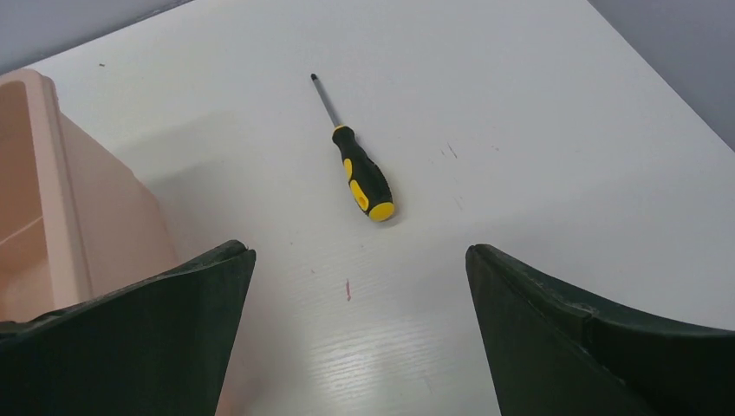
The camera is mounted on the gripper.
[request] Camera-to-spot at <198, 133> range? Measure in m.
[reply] 0.402
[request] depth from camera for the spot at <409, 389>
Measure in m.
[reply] 0.242
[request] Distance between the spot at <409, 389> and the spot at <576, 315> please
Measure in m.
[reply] 0.192
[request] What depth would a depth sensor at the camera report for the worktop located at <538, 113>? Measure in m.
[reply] 0.316
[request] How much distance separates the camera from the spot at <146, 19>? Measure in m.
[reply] 0.538
